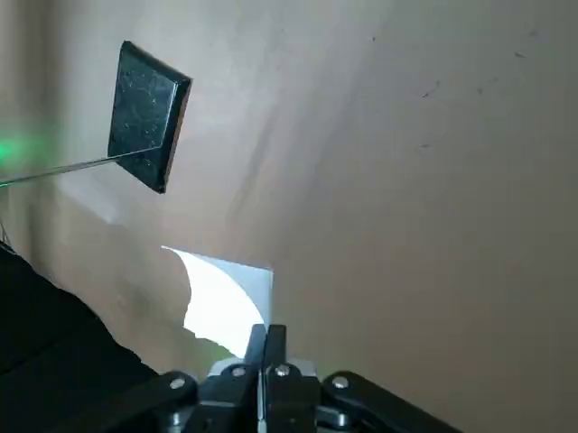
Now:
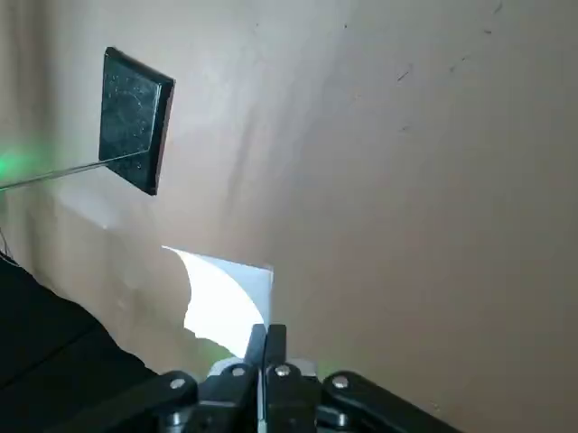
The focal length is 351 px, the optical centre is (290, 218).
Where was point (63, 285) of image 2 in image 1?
[61, 276]
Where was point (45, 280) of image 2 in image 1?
[43, 270]
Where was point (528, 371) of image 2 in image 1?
[533, 392]
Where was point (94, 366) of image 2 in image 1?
[89, 360]
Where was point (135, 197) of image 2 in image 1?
[143, 193]
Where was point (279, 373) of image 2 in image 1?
on the gripper
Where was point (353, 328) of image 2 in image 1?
[358, 339]
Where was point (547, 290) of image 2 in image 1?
[558, 315]
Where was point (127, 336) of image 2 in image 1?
[125, 332]
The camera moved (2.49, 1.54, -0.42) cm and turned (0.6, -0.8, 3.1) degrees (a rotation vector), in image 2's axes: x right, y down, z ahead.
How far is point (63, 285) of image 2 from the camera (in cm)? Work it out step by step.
In image 1: (61, 276)
Lens distortion: small
Without the rotation = (61, 276) rotated by (-0.6, 0.8, -3.1) degrees = (71, 291)
Shift in x = 71 - 63 = 8 px, too small to triangulate
Depth by eye ≈ 90.2 cm
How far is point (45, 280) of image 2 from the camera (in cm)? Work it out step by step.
In image 1: (43, 270)
Lens distortion: small
Without the rotation = (43, 270) rotated by (-0.6, 0.8, -3.1) degrees = (53, 286)
Shift in x = 53 - 45 = 8 px, too small to triangulate
Depth by eye ≈ 93.5 cm
